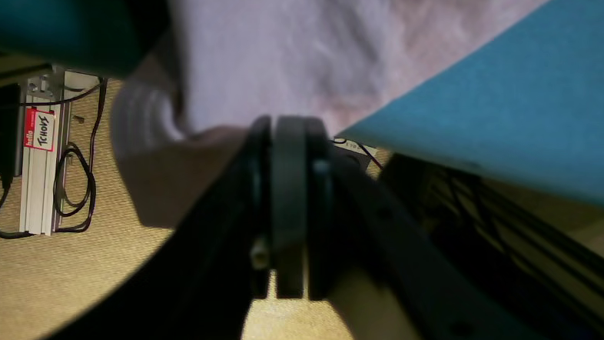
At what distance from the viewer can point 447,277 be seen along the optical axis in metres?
0.07

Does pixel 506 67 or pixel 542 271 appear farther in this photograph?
pixel 542 271

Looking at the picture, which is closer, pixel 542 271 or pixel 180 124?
pixel 180 124

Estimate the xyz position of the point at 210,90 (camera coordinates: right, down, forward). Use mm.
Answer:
(-27, -24, 125)

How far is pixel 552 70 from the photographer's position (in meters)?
0.15

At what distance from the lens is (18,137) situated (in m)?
0.78

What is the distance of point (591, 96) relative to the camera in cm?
15.4

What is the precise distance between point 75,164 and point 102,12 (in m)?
0.84

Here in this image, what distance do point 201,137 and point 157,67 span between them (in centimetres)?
2.6

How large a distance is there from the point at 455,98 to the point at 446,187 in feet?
2.33

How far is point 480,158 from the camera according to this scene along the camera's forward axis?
0.16m

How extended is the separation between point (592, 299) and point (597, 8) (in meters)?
0.47

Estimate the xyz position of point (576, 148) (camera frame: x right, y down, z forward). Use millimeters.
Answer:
(105, -8, 160)

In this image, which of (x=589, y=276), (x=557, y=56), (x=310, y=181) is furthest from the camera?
(x=589, y=276)

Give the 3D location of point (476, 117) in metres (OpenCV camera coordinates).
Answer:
(0.062, -0.019, 0.150)

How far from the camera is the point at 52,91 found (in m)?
0.75

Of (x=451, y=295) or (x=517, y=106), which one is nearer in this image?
(x=451, y=295)

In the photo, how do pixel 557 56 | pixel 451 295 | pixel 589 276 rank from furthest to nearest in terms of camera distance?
pixel 589 276, pixel 557 56, pixel 451 295

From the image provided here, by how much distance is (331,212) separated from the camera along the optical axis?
0.303 feet

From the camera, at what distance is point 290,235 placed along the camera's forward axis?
95 mm

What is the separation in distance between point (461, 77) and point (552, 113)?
0.130ft

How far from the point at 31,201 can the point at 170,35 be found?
0.85m

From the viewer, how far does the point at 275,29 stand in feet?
0.42
